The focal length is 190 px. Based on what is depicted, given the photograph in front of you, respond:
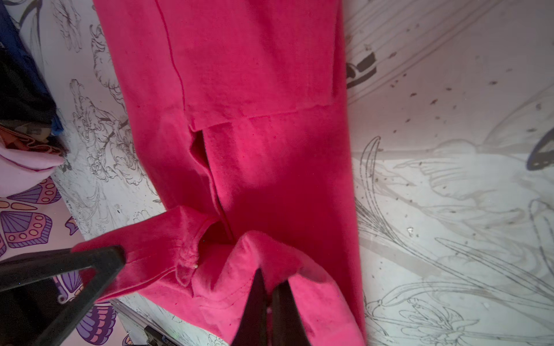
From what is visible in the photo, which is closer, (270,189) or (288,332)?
(288,332)

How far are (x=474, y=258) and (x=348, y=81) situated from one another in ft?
0.376

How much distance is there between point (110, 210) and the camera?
0.337 m

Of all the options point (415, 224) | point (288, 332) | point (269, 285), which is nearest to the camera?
point (288, 332)

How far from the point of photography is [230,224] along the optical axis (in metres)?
0.165

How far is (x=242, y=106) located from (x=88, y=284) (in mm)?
142

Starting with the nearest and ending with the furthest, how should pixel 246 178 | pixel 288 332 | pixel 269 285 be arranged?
pixel 288 332, pixel 269 285, pixel 246 178

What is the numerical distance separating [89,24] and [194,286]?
0.254m

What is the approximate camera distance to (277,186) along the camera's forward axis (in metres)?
0.140

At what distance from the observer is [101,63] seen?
20.5 cm

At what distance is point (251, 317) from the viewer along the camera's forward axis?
2.58 inches

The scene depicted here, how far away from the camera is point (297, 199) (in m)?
0.138

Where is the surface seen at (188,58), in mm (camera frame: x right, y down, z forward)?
(-54, -67, 125)

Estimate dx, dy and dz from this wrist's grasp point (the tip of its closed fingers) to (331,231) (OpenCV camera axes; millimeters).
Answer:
(40, -11, 41)

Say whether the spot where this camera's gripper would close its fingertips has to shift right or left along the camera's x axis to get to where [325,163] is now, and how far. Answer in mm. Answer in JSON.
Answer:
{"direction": "right", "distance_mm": 33}

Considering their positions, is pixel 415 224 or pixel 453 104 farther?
pixel 415 224

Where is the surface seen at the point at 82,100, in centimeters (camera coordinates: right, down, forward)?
(-24.6, -8.4, 25.2)

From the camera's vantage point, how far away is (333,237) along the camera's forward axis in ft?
0.449

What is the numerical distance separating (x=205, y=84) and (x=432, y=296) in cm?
19.5

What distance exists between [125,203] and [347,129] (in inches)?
13.32

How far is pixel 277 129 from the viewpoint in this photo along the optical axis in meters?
0.126

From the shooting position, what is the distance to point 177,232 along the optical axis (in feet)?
0.475

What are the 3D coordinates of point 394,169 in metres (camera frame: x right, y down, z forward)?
(0.069, 0.000, 0.111)

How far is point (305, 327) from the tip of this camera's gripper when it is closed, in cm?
7.0

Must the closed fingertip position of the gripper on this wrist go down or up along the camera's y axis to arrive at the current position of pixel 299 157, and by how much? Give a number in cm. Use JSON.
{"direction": "up", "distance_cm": 5.8}

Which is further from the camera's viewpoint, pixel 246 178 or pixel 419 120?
pixel 246 178

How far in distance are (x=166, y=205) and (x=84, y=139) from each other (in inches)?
8.57
